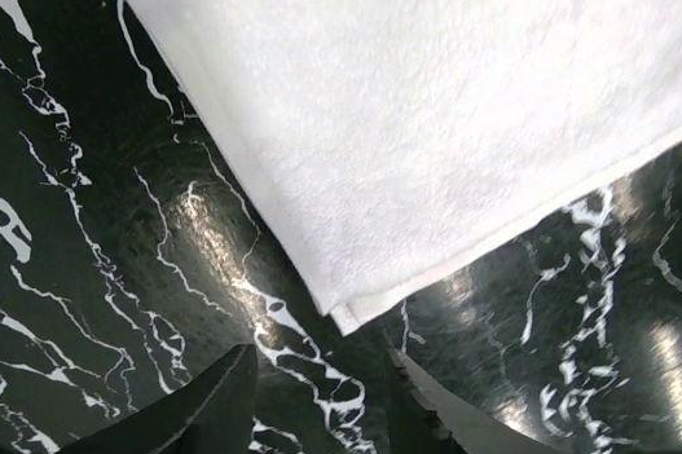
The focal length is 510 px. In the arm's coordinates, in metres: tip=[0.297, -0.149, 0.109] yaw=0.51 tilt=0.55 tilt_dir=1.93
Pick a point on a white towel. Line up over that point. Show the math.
White towel: at (403, 123)
Spot straight below the gripper: (305, 286)
Error right in the picture ≈ 0.040 m
Error up in the picture ≈ 0.067 m
Picture right, in the arm's axes = (cos(yaw), sin(yaw)) = (cos(0.51), sin(0.51)) = (0.873, 0.488)
Picture up, in the arm's axes = (-sin(yaw), cos(yaw)) = (-0.488, 0.873)
Move = error right * picture right + error up * picture up = 0.040 * (0.873, 0.488) + 0.067 * (-0.488, 0.873) = (0.002, 0.078) m
Goal = tip + move = (0.297, -0.149) + (0.002, 0.078) = (0.299, -0.071) m
Distance to move = sqrt(0.002^2 + 0.078^2) = 0.078 m
Lined up already (within 0.02 m)? 0.078 >= 0.02, so no
